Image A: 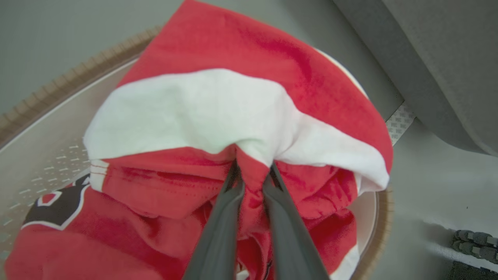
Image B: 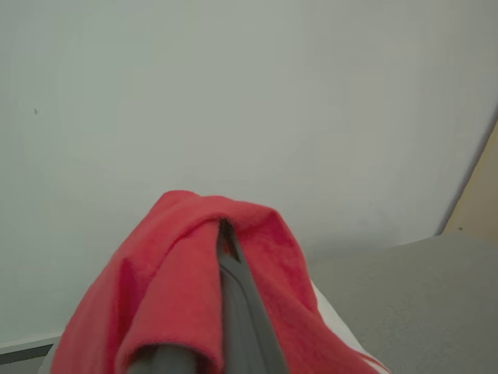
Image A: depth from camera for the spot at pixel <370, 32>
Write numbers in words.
Twenty-eight centimetres.
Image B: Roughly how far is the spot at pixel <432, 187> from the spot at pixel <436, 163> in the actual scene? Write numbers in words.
Ten centimetres.
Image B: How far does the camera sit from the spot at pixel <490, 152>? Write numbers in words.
Eighty-eight centimetres.
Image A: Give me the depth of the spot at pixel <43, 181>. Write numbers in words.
Thirteen centimetres.
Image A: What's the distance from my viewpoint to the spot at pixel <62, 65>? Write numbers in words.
Twenty-three centimetres.
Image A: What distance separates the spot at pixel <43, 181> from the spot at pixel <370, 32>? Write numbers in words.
Forty-one centimetres.
